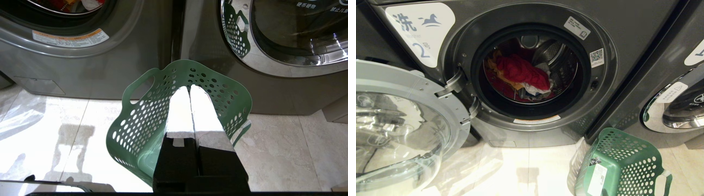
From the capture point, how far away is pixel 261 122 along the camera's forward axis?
2.520 ft

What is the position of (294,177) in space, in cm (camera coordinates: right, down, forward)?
(46.0, 29.9, 66.9)

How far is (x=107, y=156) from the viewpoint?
69.6 centimetres

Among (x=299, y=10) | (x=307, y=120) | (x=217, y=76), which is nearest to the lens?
(x=299, y=10)

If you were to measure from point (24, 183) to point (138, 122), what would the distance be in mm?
321

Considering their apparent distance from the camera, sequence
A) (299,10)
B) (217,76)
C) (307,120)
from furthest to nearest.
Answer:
(307,120) > (217,76) > (299,10)

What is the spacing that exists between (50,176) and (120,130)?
0.405m

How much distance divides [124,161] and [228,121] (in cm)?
36.4

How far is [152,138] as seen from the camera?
69.5 centimetres

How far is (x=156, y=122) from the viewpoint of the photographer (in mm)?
671

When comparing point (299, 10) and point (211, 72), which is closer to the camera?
point (299, 10)

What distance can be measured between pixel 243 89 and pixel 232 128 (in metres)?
0.125

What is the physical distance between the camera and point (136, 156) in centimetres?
65.7

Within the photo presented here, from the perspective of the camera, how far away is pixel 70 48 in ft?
1.873

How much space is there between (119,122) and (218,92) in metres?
0.330

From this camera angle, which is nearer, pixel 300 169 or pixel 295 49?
pixel 295 49

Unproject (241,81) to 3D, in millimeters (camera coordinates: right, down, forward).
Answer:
(228, -59, 603)

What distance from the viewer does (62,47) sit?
1.871ft

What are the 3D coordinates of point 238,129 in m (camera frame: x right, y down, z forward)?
(0.187, 0.090, 0.519)

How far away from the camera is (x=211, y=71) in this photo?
0.541 meters

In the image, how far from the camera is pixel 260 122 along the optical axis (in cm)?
76.7

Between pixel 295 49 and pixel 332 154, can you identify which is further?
pixel 332 154

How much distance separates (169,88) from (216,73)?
16.5 centimetres
